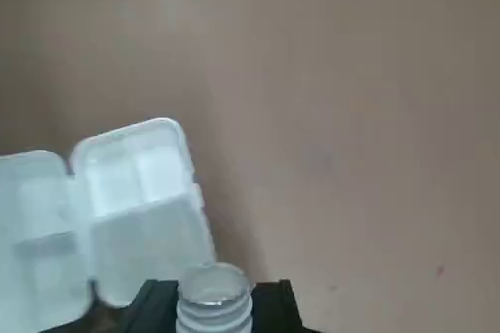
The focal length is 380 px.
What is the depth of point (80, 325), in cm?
24.0
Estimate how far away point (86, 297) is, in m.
0.231
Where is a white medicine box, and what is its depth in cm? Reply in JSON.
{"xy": [25, 230], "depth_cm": 23.3}
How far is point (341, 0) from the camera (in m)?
0.297
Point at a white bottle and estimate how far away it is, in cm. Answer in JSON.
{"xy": [213, 325], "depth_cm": 11.9}
